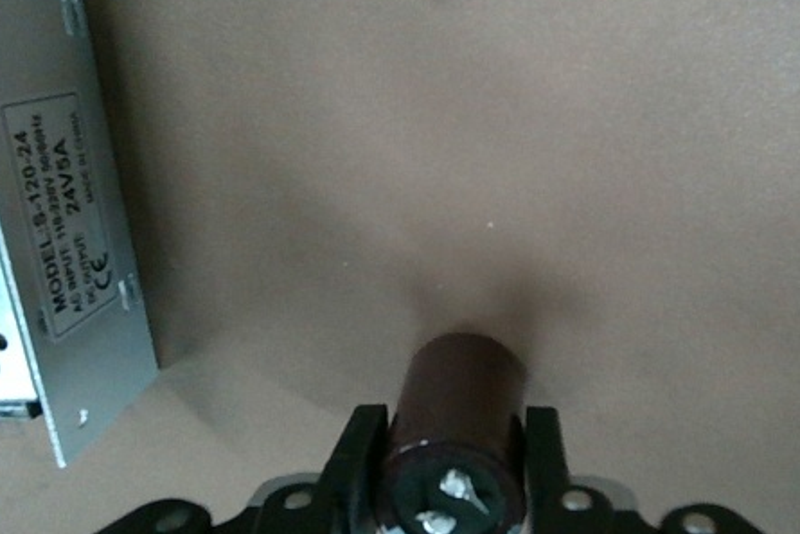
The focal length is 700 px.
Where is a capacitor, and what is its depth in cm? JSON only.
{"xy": [450, 455], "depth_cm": 12.9}
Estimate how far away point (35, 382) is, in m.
0.133
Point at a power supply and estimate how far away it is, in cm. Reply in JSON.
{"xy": [6, 132], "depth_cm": 12.6}
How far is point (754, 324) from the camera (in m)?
0.163
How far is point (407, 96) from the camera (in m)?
0.152
